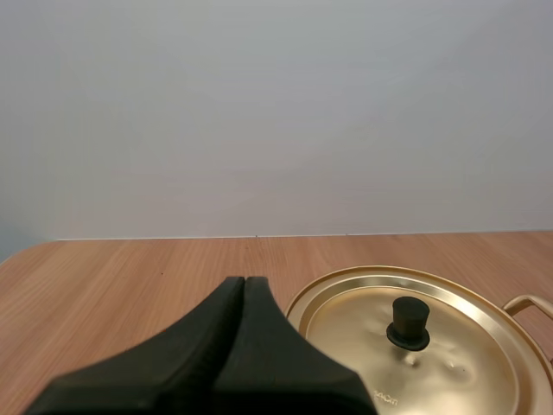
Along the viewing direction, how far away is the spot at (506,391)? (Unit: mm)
Close to 194 mm.
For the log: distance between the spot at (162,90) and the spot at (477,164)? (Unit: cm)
It comes to 44.8 cm.
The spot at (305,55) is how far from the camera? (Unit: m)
Looks like 0.417 m.
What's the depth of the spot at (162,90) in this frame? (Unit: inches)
About 16.7 in.
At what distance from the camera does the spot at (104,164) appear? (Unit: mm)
Its depth is about 459 mm.
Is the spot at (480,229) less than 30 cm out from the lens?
no
